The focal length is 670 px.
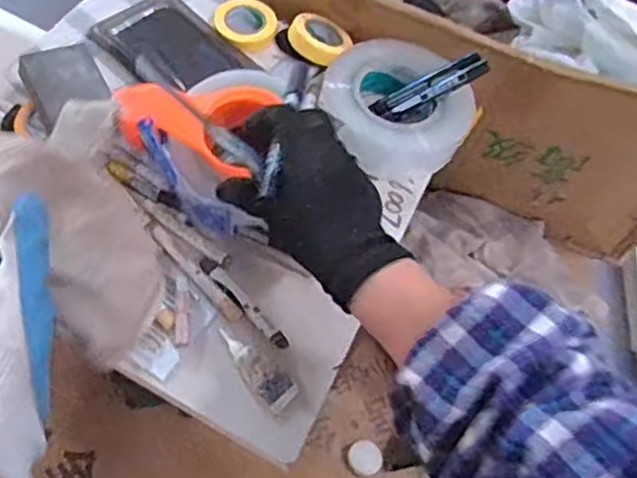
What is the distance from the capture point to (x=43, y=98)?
576 millimetres

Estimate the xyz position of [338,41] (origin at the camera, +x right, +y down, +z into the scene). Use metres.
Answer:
(0.018, -0.204, 0.697)

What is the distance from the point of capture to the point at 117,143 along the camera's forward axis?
1.996 feet

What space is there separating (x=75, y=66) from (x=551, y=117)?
0.470m

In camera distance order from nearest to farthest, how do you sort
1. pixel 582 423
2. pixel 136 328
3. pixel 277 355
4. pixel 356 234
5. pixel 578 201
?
pixel 582 423, pixel 136 328, pixel 356 234, pixel 277 355, pixel 578 201

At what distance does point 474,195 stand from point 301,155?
0.459 meters

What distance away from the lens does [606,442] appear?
34.9cm

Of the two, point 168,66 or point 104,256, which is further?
point 168,66

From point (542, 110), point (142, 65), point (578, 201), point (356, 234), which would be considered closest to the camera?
point (356, 234)

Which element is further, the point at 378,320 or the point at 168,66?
the point at 168,66

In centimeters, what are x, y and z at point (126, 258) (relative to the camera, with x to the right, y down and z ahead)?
(-12.1, 1.2, 41.1)

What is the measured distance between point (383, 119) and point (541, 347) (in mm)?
321

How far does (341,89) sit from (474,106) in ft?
0.405

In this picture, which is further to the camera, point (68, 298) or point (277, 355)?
point (277, 355)

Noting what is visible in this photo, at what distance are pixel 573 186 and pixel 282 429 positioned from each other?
0.456 m

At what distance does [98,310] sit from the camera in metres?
0.377

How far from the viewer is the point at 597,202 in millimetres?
817

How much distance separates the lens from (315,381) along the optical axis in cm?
55.1

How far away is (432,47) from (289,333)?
331 millimetres

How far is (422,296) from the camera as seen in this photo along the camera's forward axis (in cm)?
42.6

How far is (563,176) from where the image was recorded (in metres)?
0.790

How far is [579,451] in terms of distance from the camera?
1.149ft

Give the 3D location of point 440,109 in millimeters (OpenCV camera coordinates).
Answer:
(112, -124, 664)
